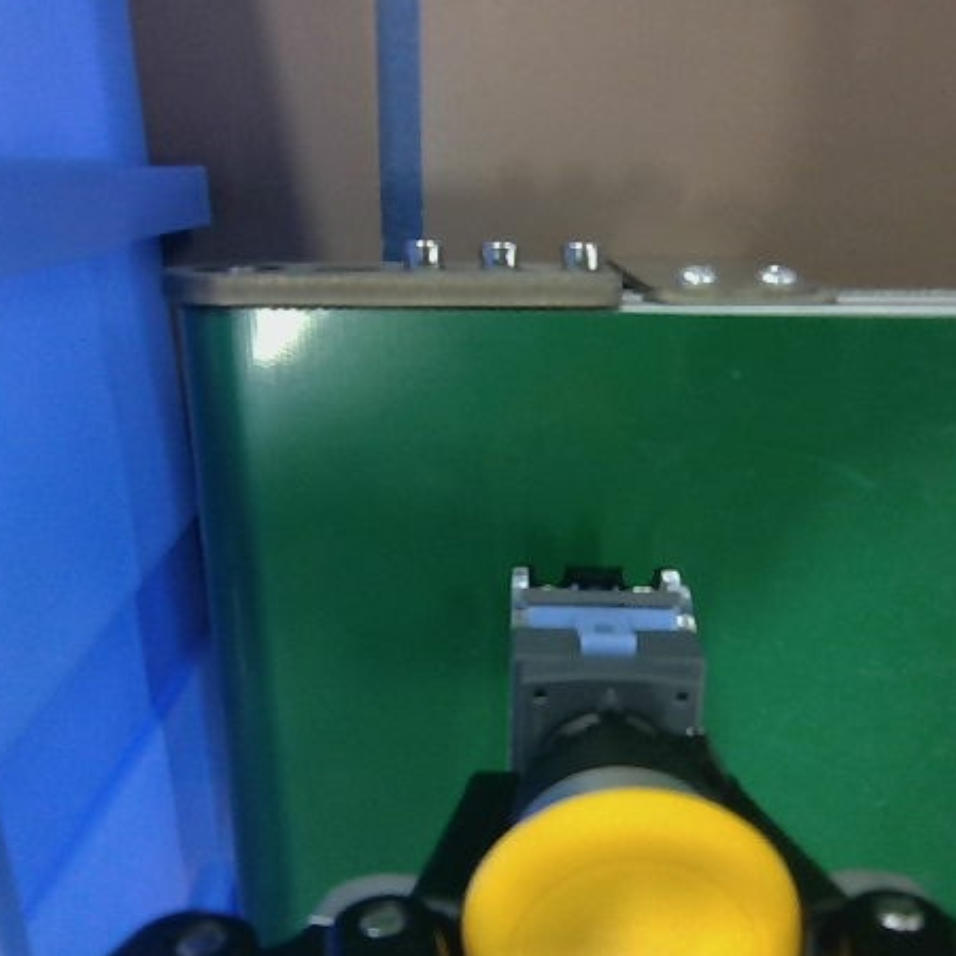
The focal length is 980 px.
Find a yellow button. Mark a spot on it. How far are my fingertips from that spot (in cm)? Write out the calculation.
Where the fingertips would meet: at (598, 828), depth ≈ 16.0 cm
Yellow button: at (632, 884), depth ≈ 11.3 cm
Forward = object depth − fingertip depth = 11.3 − 16.0 = -4.7 cm
Right of the fingertips ≈ 0.0 cm
Down from the fingertips ≈ -1.1 cm
Distance = √(forward² + right² + down²) = √((-4.7)² + 0.0² + (-1.1)²) = 4.8 cm
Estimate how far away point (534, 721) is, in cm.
15.2
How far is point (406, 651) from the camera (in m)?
0.193
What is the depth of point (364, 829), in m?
0.136
